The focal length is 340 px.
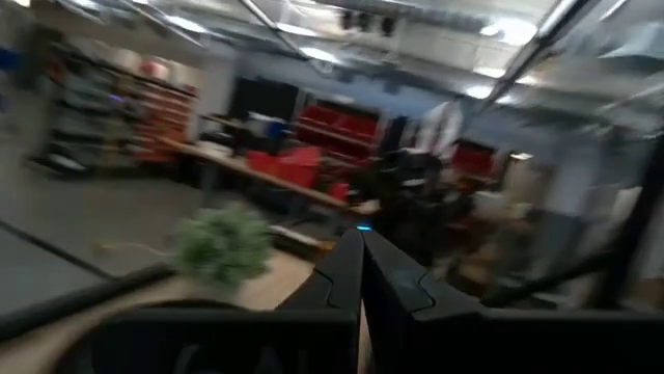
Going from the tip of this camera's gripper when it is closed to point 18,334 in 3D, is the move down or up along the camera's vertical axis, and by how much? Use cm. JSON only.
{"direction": "down", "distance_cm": 12.8}

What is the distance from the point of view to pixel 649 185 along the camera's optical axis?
0.596 m

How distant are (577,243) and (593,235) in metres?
0.135

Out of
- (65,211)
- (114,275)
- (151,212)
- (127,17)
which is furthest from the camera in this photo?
(127,17)

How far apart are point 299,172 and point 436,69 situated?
273.2 cm

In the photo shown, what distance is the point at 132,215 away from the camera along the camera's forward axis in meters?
3.048

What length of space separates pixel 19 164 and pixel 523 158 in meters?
5.564

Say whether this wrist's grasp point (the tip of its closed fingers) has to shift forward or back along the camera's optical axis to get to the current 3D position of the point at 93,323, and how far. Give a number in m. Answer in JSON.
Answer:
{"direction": "forward", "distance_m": 0.279}

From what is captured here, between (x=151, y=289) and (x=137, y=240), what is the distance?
8.152ft

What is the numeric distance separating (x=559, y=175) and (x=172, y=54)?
17.513 feet

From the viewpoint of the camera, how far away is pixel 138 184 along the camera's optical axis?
158.81 inches

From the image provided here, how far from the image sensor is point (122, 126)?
399.1 cm

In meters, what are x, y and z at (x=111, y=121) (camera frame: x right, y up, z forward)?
(-2.602, 0.806, 3.883)

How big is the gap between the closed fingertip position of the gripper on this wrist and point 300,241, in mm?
787

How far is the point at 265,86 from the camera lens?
15.589 ft

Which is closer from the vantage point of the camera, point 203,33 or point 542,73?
point 542,73

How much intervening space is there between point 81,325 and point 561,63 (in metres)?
4.196

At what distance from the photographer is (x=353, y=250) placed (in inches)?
3.43

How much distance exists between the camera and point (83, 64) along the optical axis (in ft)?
11.558

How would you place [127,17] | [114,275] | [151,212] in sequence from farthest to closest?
1. [127,17]
2. [151,212]
3. [114,275]

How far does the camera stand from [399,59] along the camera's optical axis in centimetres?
418.8

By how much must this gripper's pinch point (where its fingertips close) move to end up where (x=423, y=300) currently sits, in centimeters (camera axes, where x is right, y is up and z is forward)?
(0.7, -0.2, -4.6)

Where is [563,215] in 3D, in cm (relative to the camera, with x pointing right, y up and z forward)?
(157.4, -17.4, 228.5)

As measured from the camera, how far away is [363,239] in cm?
9.7

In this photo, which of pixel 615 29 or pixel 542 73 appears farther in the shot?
pixel 542 73

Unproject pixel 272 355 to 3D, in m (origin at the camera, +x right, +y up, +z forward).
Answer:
(-0.006, -0.017, 0.034)
